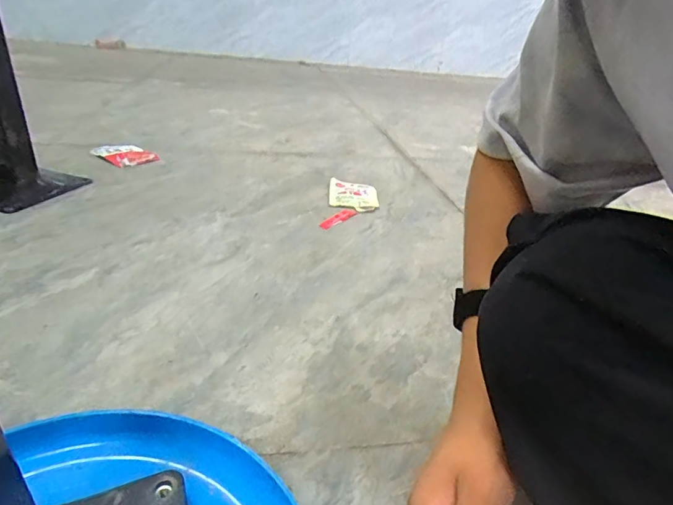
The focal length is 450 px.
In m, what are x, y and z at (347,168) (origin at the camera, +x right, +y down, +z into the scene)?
(0.024, -0.184, 0.980)

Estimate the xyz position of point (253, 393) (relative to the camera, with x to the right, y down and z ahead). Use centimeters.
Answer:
(-7.3, 12.5, 39.4)

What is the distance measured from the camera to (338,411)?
38.7cm

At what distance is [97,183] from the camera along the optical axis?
0.78 meters

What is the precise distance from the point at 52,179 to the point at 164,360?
1.792ft

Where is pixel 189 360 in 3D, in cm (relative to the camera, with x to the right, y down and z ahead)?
(-13.8, 10.1, 41.9)

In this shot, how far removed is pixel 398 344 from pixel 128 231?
0.42 meters

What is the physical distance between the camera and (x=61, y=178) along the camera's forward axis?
30.96 inches

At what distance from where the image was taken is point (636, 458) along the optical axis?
0.22 m

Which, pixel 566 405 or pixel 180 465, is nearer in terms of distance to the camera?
pixel 566 405

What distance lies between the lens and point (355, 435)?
14.35 inches

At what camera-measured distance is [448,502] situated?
24.8 cm

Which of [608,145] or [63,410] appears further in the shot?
[63,410]

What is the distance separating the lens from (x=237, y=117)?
126.6cm

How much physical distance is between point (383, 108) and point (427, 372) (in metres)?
1.35

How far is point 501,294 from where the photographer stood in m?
0.26

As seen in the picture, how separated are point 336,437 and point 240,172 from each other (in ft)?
2.14

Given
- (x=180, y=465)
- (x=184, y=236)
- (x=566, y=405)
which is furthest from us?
(x=184, y=236)

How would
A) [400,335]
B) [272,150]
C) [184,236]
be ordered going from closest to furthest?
[400,335]
[184,236]
[272,150]

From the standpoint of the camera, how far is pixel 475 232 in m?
0.35

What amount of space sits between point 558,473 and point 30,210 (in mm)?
747

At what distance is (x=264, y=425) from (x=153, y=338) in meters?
0.15

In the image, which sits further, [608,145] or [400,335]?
[400,335]
